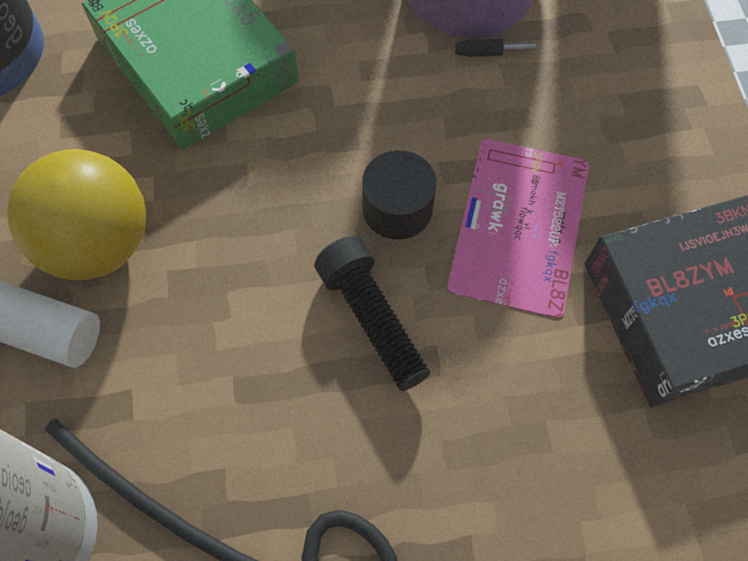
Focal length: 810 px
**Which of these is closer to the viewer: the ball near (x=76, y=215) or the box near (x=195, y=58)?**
the ball

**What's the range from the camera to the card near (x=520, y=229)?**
38.2 cm

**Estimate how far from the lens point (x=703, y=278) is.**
34.0 cm

